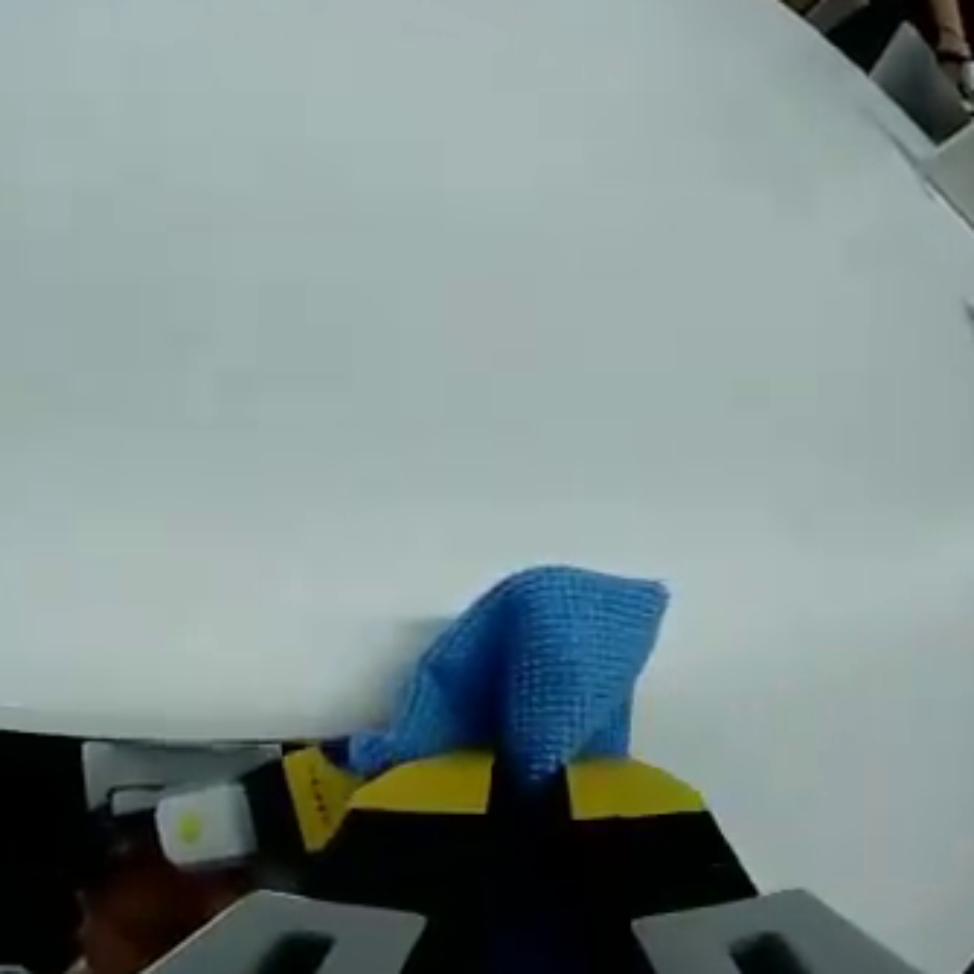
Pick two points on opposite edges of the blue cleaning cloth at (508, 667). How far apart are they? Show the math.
Real size ≈ 3.5 cm
Opposite edges: (504, 753), (514, 576)
Size in pixels = √((514 − 504)² + (753 − 576)²) = 177 px
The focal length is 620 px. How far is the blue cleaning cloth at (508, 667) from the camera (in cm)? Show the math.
Depth = focal length × real size ÷ size in pixels = 620 × 3.5 ÷ 177 = 12.3 cm
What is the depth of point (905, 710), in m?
0.226
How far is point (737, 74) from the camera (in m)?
0.391
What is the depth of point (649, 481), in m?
0.185
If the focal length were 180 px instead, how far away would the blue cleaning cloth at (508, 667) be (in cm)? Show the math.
Depth = focal length × real size ÷ size in pixels = 180 × 3.5 ÷ 177 = 3.6 cm
